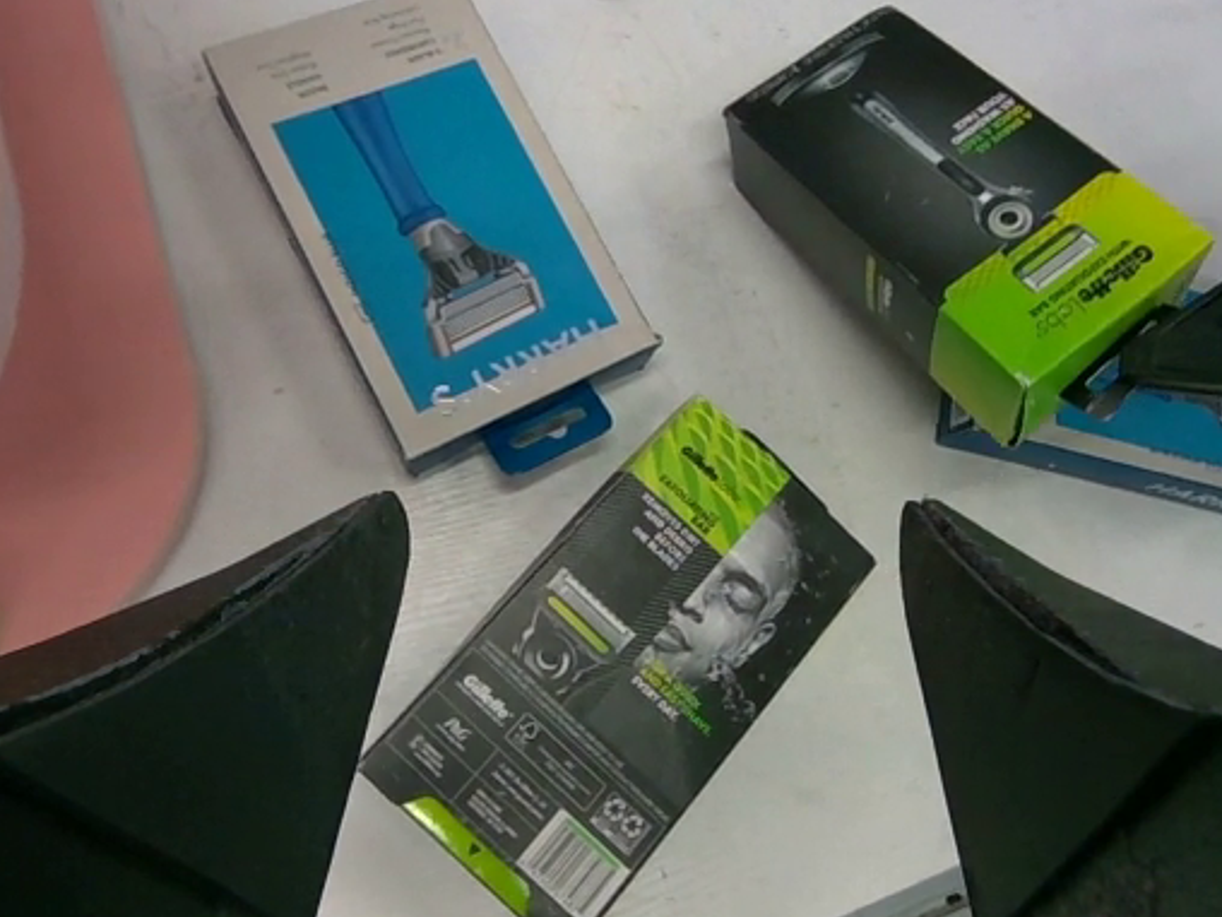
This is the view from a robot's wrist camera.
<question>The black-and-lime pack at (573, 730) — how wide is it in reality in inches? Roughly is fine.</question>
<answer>4 inches</answer>
